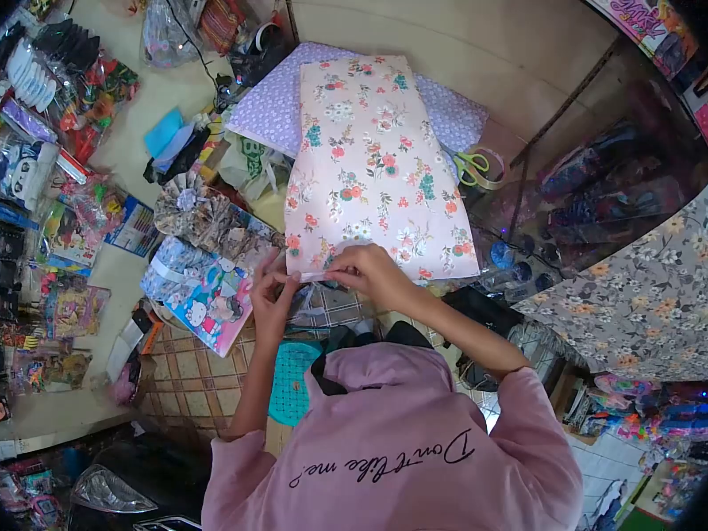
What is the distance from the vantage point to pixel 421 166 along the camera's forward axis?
0.40 m

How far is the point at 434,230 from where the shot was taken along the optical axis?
41.2cm

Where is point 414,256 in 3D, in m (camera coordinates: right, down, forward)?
(0.093, -0.014, 0.416)

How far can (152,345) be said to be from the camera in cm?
130.8

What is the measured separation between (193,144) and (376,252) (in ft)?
3.47

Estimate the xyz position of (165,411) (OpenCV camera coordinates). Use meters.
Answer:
(-1.216, 0.960, 1.260)

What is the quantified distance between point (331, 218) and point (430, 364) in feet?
1.05

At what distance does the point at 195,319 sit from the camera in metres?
0.90

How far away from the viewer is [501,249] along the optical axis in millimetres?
647

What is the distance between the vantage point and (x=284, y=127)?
1.600 ft

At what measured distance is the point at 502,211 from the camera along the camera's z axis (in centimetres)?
62.5

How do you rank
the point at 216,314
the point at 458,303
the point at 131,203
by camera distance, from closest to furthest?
the point at 216,314 → the point at 131,203 → the point at 458,303

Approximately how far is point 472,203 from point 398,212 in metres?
0.44

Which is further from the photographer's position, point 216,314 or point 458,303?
point 458,303

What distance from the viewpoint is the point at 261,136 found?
0.50 m

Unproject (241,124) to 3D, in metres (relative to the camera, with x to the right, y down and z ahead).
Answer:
(-0.248, -0.313, 0.505)

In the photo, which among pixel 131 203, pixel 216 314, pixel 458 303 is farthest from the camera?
pixel 458 303

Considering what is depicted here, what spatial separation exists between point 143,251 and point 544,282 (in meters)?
1.85

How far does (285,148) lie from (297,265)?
0.828 ft

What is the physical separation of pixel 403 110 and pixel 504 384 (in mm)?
454

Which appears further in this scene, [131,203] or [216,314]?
[131,203]

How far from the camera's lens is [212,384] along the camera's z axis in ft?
4.36
